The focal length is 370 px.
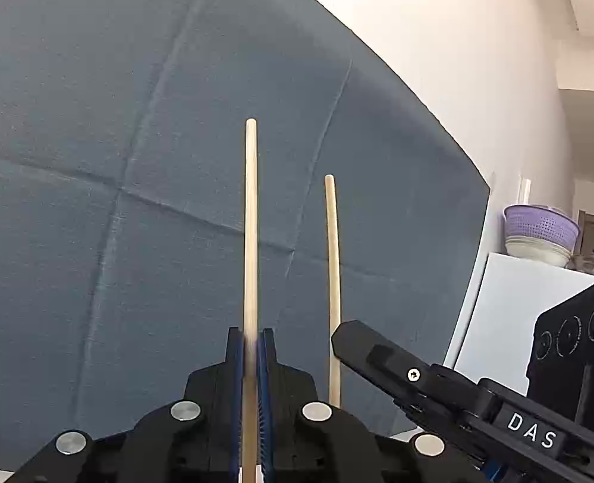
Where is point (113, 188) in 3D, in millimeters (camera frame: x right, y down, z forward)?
(-151, -45, 274)

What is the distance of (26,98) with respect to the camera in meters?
0.21

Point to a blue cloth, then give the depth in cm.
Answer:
(40, 190), 23.3 cm

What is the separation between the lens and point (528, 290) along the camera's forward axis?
78.7cm

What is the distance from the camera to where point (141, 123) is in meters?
0.28

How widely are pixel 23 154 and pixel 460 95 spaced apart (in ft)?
2.44

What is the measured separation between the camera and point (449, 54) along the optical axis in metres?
0.62

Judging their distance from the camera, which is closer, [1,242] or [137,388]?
[1,242]

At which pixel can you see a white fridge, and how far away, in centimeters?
(522,314), 78.4 centimeters

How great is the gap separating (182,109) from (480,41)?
0.78 m

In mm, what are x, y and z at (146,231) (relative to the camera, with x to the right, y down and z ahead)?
(-130, -10, 300)

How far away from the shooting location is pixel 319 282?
45.6 centimetres

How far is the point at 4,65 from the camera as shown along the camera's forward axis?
0.19 meters

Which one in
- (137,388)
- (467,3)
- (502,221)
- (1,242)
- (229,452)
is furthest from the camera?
(502,221)

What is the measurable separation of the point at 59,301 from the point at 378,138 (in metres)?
0.44

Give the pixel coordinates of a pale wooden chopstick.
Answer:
(250, 231)

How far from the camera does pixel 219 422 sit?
0.07 meters

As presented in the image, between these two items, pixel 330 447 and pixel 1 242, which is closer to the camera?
pixel 330 447

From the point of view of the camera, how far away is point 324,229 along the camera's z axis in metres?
0.45

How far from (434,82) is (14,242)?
0.66 metres
